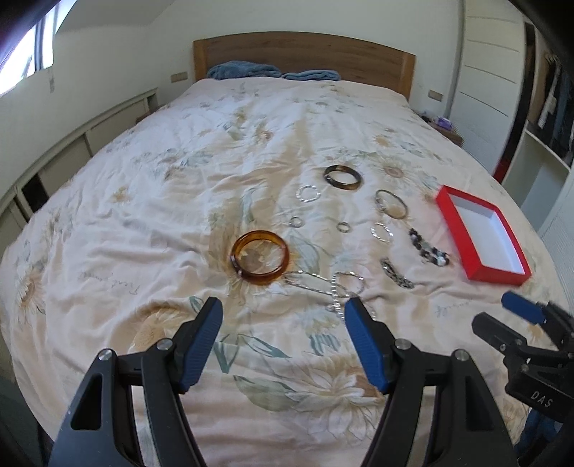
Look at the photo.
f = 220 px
[request] Compare the depth of the spot at pixel x=313, y=164 and the spot at pixel x=205, y=416. Which is farther?
[reply] The spot at pixel x=313, y=164.
[request] i need the depth for the spot at pixel x=219, y=191
A rough figure will do.
[reply] 35 cm.
[request] What's the z-distance of the spot at pixel x=275, y=273 from the camera? A rough figure will do.
[reply] 26 cm.
